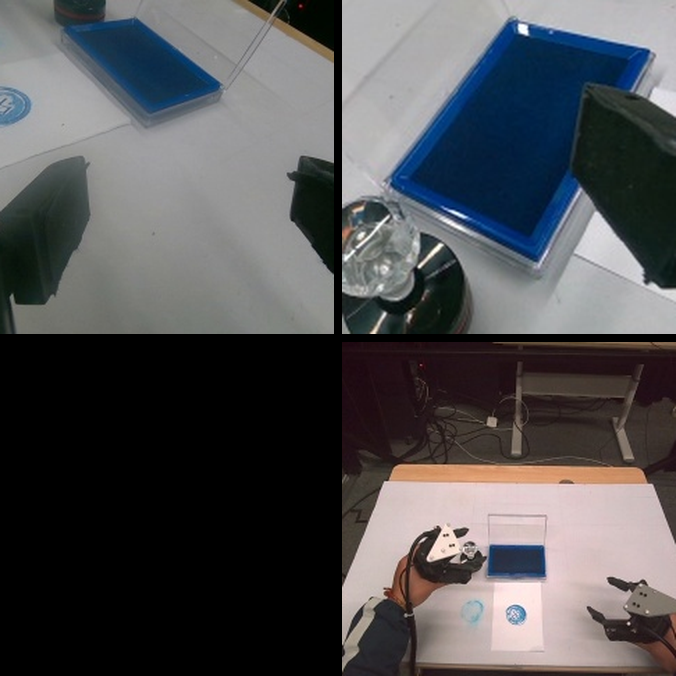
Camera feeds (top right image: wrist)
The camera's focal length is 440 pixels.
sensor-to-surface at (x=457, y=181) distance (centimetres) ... 21.4
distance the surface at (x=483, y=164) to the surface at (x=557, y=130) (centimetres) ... 4.1
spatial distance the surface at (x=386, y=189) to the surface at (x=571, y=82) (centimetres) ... 11.3
